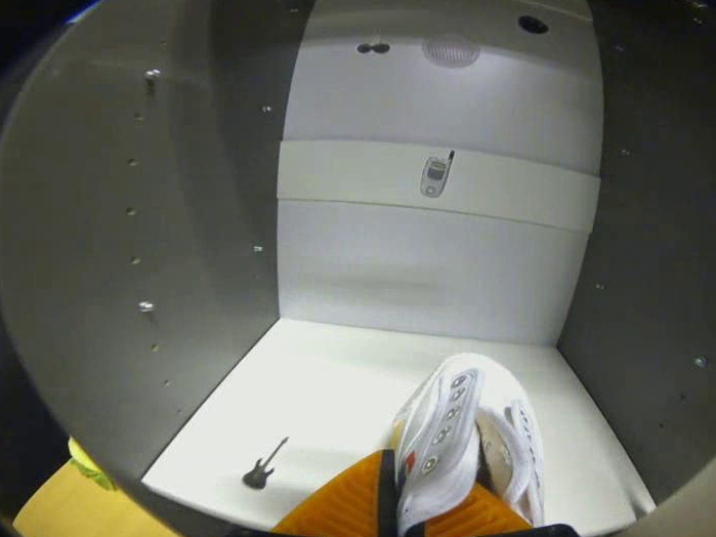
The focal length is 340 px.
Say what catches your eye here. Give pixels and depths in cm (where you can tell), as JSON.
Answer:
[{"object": "phone sticker", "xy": [435, 174], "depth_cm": 31.7}, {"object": "open shoe cabinet", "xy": [171, 235], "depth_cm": 19.7}, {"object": "white sneaker", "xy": [458, 420]}, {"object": "small guitar sticker", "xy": [258, 471], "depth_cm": 16.4}, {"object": "white floor board", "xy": [335, 389], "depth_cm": 25.9}]

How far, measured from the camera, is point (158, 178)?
0.175 meters

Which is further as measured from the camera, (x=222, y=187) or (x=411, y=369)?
(x=411, y=369)

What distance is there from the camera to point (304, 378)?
0.274 metres

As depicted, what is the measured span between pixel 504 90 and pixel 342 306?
33.1 centimetres

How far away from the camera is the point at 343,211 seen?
34.7cm

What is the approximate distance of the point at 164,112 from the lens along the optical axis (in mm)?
160

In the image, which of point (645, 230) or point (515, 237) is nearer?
point (645, 230)

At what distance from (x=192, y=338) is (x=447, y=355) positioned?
0.238 metres

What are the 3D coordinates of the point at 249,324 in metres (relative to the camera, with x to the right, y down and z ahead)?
(-0.110, 0.060, 0.320)

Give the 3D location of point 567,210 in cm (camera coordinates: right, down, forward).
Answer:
(21.3, -7.7, 29.6)

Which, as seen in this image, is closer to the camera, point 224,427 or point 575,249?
point 224,427

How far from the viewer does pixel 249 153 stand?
0.281 meters

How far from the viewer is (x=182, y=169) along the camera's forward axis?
0.196m

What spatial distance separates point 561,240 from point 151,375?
0.387 meters

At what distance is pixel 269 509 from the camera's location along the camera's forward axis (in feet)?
0.444

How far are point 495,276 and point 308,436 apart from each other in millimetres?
256

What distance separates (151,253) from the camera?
0.586ft
